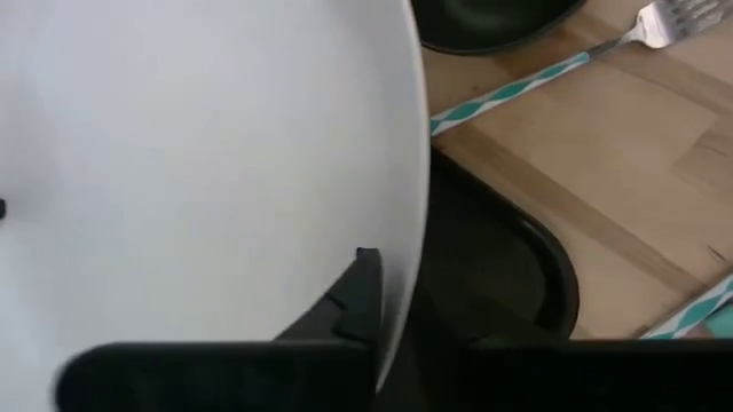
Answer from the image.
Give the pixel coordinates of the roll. No roll in this image.
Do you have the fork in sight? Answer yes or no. Yes.
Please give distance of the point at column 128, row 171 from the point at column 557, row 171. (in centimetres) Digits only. 26.4
